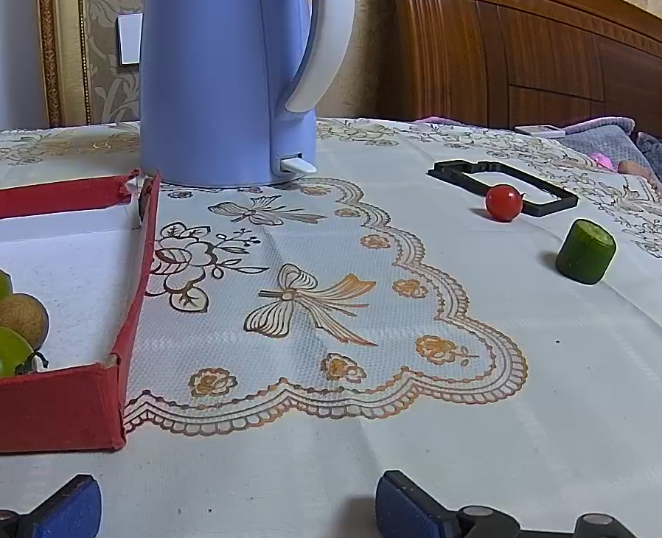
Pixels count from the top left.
Question: What depth would a depth sensor at the camera report for the red tomato located at column 502, row 203?
Answer: About 39.2 cm from the camera.

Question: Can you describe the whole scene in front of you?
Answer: A table with a patterned white cloth holds a tall blue kettle, an open red-edged box with some fruit in it, a small red tomato, a short green piece that looks like cut cucumber, and a black rectangular frame. Two dark blue gripper tips show at the bottom edge. Behind the table there is patterned wallpaper and a brown wooden panel like a headboard.

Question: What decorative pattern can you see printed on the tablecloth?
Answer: Flowers and bows with a scalloped border

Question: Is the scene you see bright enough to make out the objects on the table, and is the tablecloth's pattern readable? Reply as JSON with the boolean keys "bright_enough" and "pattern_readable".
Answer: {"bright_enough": true, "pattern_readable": true}

Question: quick check: point column 542, row 169 or the tray located at column 113, row 394 closer to cam?
Answer: Should be the tray located at column 113, row 394.

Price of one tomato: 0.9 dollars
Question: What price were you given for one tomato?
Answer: 0.9 dollars

Question: Compute the depth of the blue electric kettle located at column 231, row 48 in camera coordinates.
Answer: 37.3 cm, roughly.

Question: Length of the straight line joining the red tomato located at column 502, row 203 and the tray located at column 113, row 394?
Answer: I get 31.6 cm.

